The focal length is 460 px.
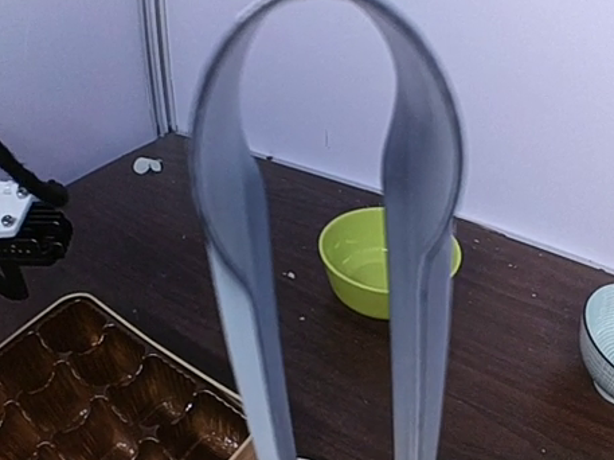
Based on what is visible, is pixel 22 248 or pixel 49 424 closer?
pixel 22 248

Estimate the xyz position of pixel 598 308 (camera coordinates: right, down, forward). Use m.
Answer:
(0.218, 0.059, 0.289)

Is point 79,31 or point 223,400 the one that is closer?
point 223,400

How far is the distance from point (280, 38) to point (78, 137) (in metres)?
0.33

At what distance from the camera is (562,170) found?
1.364 feet

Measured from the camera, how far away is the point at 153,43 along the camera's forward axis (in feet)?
2.13

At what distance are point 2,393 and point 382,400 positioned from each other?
0.830 ft

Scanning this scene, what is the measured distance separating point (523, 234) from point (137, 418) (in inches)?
16.93

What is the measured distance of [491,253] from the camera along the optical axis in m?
0.43

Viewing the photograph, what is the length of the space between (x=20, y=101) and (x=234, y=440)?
0.53 meters

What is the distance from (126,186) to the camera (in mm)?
553

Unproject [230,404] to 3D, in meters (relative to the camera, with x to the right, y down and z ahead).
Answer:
(-0.042, 0.091, 0.227)

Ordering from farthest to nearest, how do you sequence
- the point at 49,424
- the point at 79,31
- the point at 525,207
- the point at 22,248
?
1. the point at 79,31
2. the point at 525,207
3. the point at 49,424
4. the point at 22,248

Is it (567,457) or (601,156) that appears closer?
(567,457)

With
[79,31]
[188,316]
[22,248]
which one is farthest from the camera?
[79,31]

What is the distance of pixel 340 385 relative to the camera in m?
0.31

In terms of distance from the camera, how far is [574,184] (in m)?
0.41

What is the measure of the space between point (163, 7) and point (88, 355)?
0.56 metres

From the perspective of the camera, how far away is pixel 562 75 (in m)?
0.37

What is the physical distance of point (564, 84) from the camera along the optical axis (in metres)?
0.38

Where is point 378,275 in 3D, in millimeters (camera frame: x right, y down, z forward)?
(62, 39, 391)

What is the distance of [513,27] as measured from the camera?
38.1 centimetres

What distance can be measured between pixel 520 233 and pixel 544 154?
0.10 metres
